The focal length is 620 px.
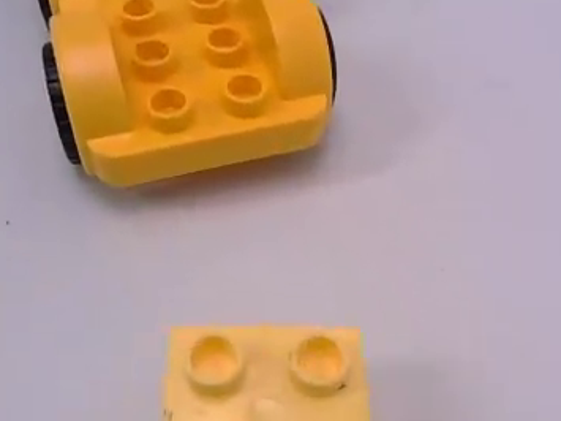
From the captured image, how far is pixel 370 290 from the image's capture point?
0.13 meters

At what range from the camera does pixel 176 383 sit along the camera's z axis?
9.2cm

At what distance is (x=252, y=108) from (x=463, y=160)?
5.6cm

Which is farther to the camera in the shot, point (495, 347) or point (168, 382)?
point (495, 347)

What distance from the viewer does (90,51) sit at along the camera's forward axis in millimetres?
124

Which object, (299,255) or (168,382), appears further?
(299,255)

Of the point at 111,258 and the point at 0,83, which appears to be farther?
the point at 0,83

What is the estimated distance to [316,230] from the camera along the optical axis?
0.14m

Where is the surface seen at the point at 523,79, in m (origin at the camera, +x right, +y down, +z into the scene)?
(0.065, -0.035, 0.171)

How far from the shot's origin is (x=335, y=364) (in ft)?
0.31

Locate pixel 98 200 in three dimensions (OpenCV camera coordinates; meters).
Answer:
(-0.041, -0.002, 0.139)

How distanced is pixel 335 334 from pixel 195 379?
0.076 feet

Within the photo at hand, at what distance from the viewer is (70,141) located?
131 mm

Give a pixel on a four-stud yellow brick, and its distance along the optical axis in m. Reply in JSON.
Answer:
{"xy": [267, 407], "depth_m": 0.090}

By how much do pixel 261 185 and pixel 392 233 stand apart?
0.03 metres

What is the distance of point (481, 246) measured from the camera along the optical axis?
0.448 feet

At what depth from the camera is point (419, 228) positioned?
0.14 metres

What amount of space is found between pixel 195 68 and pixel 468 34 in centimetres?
8.8
